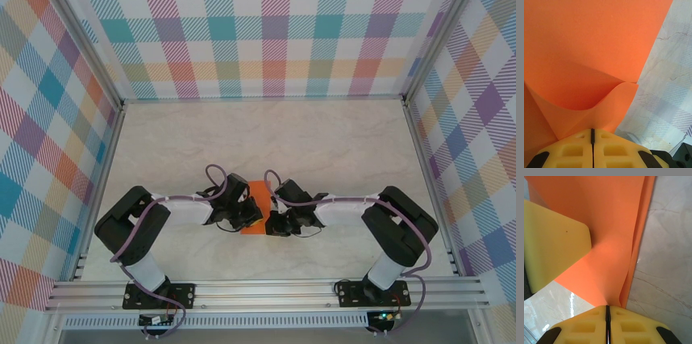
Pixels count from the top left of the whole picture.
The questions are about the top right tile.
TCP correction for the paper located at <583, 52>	left by 0.4cm, up by 5.8cm
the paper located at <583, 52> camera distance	6.2cm
